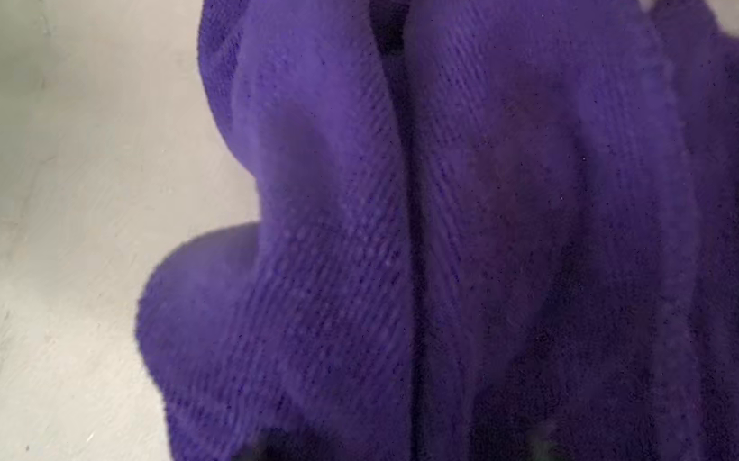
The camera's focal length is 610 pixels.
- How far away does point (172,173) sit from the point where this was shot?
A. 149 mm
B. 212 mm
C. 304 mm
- B. 212 mm
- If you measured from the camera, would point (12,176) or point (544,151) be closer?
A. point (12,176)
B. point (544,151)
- B. point (544,151)
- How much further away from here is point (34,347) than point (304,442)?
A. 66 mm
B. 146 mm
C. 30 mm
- B. 146 mm
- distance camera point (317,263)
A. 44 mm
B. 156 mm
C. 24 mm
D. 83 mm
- D. 83 mm
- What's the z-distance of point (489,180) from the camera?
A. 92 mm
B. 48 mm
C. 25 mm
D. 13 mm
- A. 92 mm
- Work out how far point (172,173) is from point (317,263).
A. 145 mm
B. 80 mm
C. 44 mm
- A. 145 mm
